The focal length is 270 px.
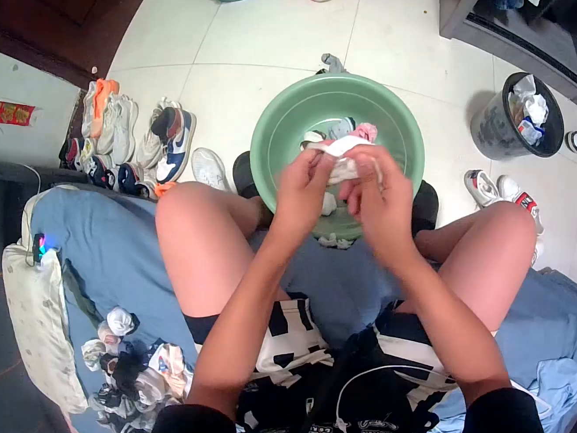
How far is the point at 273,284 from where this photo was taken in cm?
32.8

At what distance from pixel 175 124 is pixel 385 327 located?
86.1cm

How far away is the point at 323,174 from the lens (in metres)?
0.32

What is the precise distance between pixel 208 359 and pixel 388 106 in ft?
2.34

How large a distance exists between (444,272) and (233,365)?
1.109 ft

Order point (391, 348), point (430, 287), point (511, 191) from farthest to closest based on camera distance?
point (511, 191) → point (391, 348) → point (430, 287)

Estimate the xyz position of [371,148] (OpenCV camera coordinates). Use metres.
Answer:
(0.090, -0.075, 0.279)

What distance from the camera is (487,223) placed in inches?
12.55

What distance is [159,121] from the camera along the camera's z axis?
0.84 m

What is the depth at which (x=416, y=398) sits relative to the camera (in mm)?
343

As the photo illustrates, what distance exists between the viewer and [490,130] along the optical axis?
0.66m

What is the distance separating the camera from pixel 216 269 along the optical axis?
0.35 meters

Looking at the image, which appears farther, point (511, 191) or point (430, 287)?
point (511, 191)

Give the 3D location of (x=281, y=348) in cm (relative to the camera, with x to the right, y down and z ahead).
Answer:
(-1.6, 20.5, 38.8)

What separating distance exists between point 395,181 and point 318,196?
93 millimetres

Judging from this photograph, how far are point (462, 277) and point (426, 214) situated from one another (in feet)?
1.52

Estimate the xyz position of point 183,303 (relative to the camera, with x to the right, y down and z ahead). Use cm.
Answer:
(-16.2, 13.0, 37.5)

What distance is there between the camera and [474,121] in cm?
76.2

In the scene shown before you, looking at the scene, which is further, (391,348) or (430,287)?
(391,348)

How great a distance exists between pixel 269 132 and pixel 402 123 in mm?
370

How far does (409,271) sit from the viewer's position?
0.918 ft

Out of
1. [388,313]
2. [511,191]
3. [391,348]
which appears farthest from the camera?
[511,191]
